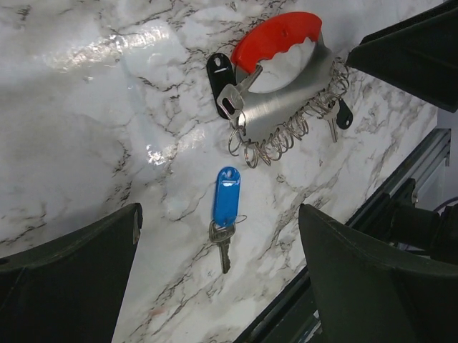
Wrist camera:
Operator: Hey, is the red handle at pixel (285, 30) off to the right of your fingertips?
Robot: yes
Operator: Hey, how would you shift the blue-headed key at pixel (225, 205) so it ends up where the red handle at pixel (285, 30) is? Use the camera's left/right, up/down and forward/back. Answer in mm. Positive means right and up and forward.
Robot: (50, 146, 9)
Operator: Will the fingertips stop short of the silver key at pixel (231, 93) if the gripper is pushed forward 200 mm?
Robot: no
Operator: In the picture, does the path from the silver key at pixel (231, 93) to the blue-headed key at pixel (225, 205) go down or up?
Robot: down
